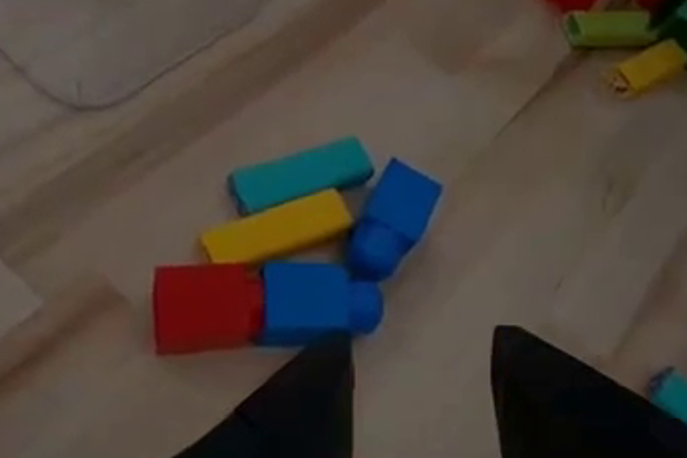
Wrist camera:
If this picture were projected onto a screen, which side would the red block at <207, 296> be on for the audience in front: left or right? Left
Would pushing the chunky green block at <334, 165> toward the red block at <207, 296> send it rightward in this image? No
